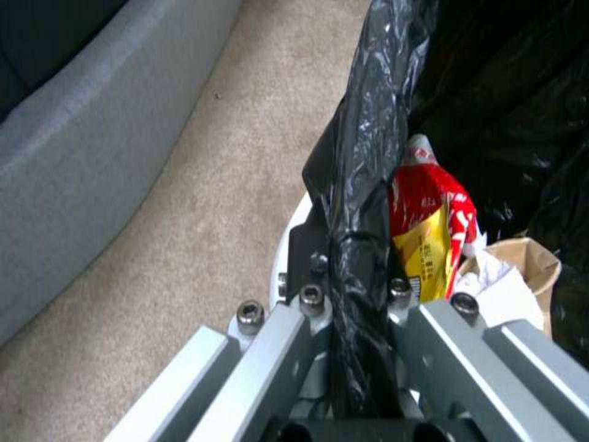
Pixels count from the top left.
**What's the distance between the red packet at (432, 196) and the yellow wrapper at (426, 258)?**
1.7 inches.

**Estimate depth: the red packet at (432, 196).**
8.5 inches.

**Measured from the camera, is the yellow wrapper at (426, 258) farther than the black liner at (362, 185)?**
Yes.

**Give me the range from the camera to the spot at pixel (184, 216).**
18.3 inches.

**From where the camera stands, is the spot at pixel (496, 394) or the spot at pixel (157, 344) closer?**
The spot at pixel (496, 394).

